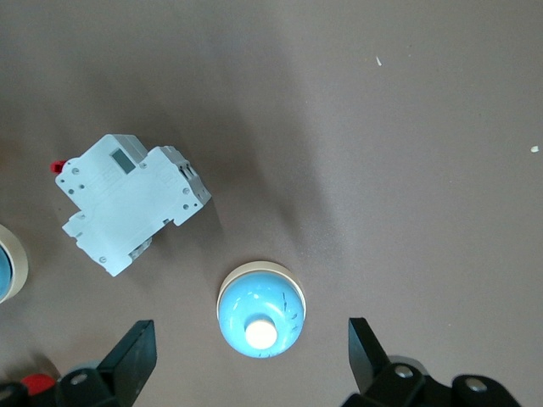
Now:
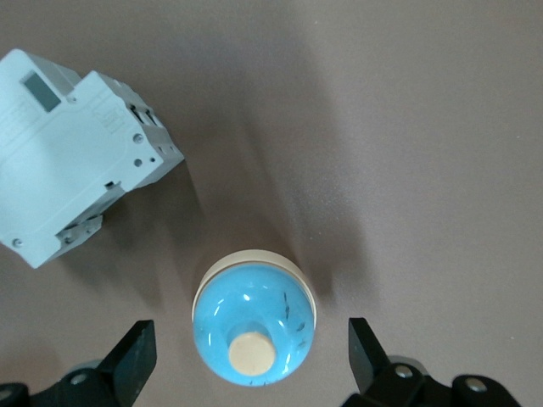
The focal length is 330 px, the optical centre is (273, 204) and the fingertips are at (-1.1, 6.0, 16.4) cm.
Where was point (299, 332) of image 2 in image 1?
[293, 320]
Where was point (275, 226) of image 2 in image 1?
[276, 244]
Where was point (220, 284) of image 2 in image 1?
[237, 287]
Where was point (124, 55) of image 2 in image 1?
[169, 124]
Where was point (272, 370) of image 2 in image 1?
[274, 346]
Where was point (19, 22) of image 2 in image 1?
[97, 103]
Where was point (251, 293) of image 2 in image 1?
[259, 293]
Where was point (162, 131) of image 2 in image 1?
[197, 179]
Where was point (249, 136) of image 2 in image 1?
[257, 180]
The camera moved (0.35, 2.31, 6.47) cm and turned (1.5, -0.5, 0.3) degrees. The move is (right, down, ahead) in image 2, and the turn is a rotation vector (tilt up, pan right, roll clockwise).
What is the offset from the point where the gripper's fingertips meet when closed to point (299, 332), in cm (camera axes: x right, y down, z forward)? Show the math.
Match in image 1: (293, 320)
Lens distortion: small
With the camera's turn undone = (293, 320) rotated by (-1.5, 0.5, -0.3) degrees = (297, 330)
Parallax in x = 297 - 299 = -2 px, too small to triangulate
Depth by eye ≈ 14.6 cm
Right of the camera = (x - centre x) · depth / focal length = (299 - 273) · 14.6 / 330 = 1.2 cm
Down from the camera = (y - centre y) · depth / focal length = (332 - 204) · 14.6 / 330 = 5.7 cm
From the fingertips = (right, down, depth) - fingertips = (1.2, 5.7, 14.6) - (-1.1, 6.0, 16.4) = (2.3, -0.3, -1.8) cm
Is that point where the fingertips would close? maybe
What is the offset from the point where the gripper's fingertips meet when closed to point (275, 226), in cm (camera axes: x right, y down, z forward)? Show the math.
Match in image 1: (276, 244)
Lens distortion: small
With the camera's turn undone = (276, 244) rotated by (-1.5, 0.5, -0.3) degrees = (279, 253)
Parallax in y = 253 - 226 = 27 px
Pixels from centre = 253 - 204 = 49 px
Depth = (focal length · move down - pixels from centre · move ahead) / parallax = (330 · 2.31 - 49 · 6.47) / 27 = (762.3 - 317.03) / 27 = 445.27 / 27 = 16.5 cm
Right of the camera = (x - centre x) · depth / focal length = (275 - 273) · 16.5 / 330 = 0.1 cm
Down from the camera = (y - centre y) · depth / focal length = (226 - 204) · 16.5 / 330 = 1.1 cm
From the fingertips = (right, down, depth) - fingertips = (0.1, 1.1, 16.5) - (-1.1, 6.0, 16.4) = (1.2, -4.9, 0.1) cm
Is that point where the fingertips would close? no
